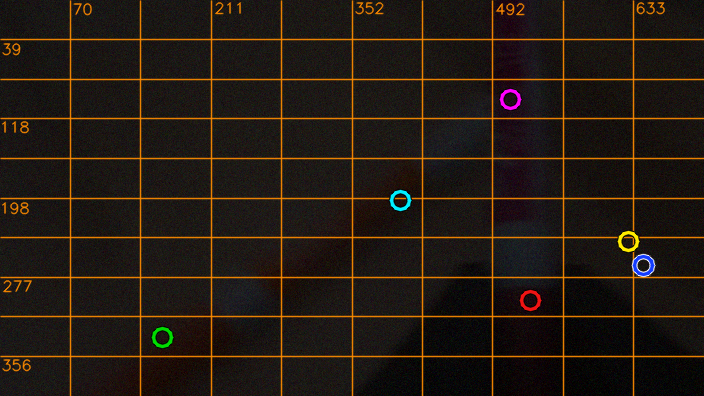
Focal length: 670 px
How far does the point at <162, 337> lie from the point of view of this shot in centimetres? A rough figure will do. Somewhere near 18 cm.
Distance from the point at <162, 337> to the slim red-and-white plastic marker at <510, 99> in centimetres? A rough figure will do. It comes to 11 cm.
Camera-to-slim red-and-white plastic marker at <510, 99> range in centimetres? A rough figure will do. Around 11 cm.
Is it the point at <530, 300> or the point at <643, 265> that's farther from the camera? I'd go with the point at <643, 265>.
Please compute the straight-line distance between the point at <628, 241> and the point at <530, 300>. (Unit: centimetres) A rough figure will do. My estimate is 8 cm.
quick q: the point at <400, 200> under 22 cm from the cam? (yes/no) yes
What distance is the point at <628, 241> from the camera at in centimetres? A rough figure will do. Somewhere near 15 cm.
